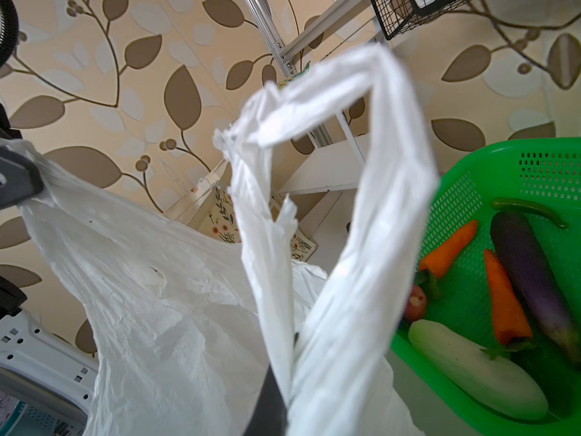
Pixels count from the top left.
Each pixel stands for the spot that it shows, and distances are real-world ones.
The segment joining pixel (218, 85) and pixel (575, 415) has a length of 32.7 in.
From where the picture was taken, pixel (82, 89) is about 22.0 in away.
From the viewpoint of this photo, pixel (97, 105) is 22.7 in away.
